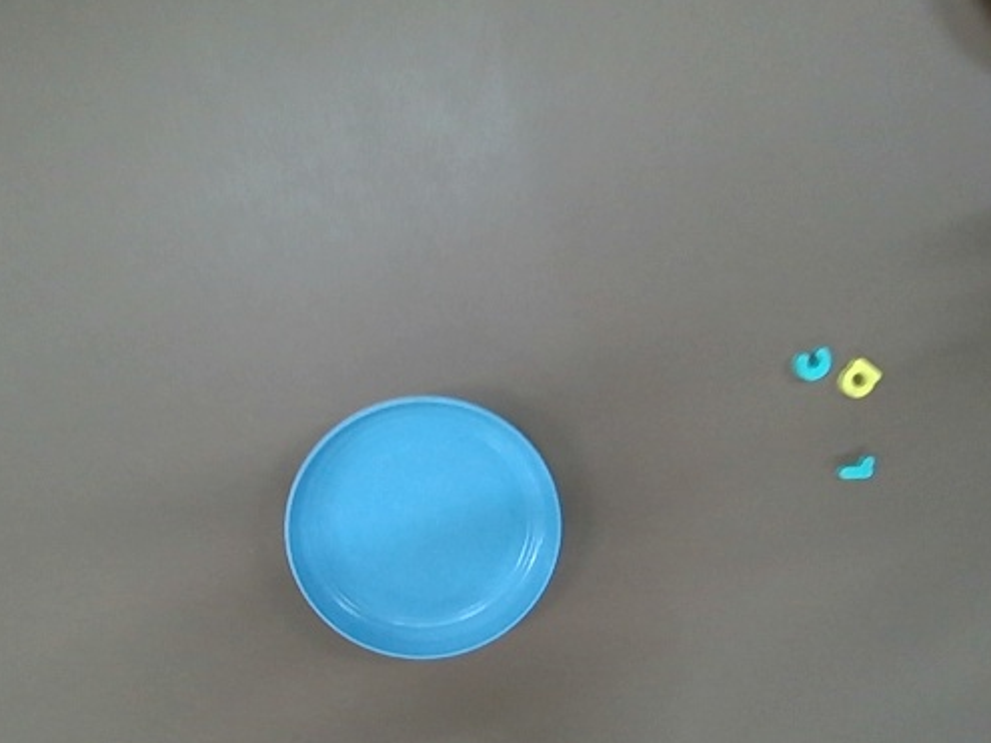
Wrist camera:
width (the blue plate at column 425, row 507) (mm):
197
depth reading for the blue plate at column 425, row 507 (mm):
572
